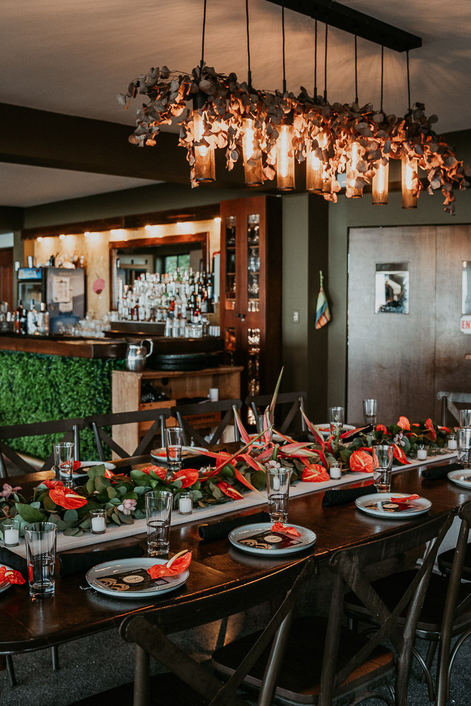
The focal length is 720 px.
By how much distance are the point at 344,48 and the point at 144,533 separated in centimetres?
309

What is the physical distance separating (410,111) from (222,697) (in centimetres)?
310

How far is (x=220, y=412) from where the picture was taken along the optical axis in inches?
243

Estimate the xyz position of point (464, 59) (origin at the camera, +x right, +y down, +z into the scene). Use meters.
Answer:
(1.40, -1.79, 4.30)

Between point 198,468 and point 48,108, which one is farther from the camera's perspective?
point 48,108

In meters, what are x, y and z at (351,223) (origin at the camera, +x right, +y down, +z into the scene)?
(1.26, -1.40, 7.71)

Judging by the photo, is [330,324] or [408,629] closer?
[408,629]

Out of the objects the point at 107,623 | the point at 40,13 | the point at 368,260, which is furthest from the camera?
the point at 368,260

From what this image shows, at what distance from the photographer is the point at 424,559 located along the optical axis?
2.07m

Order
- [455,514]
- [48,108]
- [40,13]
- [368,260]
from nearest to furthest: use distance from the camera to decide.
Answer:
[455,514] → [40,13] → [48,108] → [368,260]

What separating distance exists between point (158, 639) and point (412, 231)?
6569 millimetres

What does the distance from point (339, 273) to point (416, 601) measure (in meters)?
6.00

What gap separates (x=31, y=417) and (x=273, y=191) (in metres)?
3.38

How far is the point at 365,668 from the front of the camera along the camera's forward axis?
6.72ft

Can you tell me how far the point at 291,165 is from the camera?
3391mm

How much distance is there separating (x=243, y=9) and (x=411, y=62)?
134cm

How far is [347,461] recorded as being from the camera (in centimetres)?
316

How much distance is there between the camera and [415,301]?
24.4 feet

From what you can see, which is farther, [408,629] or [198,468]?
[198,468]

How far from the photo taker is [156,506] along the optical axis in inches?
77.9

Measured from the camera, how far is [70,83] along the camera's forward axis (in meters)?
4.90

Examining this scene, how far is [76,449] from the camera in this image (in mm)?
3084

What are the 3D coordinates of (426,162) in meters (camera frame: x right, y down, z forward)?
(1.00, -0.99, 3.70)
